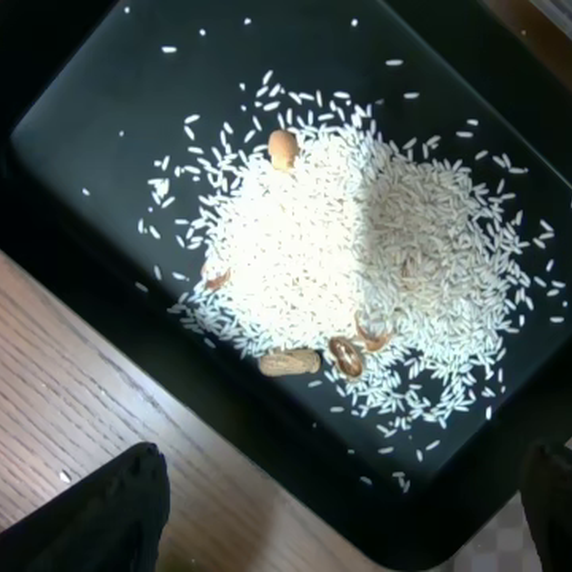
Q: Based on the wrist camera image, which vertical direction must the end effector shift to point directly at the black tray at <13, 140>? Tell me briefly.

Up, toward the black tray at <13, 140>.

Determine if the end effector, advanced 4 inches along its pointing direction, would still be short of the black tray at <13, 140>. (yes/no)

yes

does the gripper need to shift right to line up with the black tray at <13, 140>
(yes/no)

no

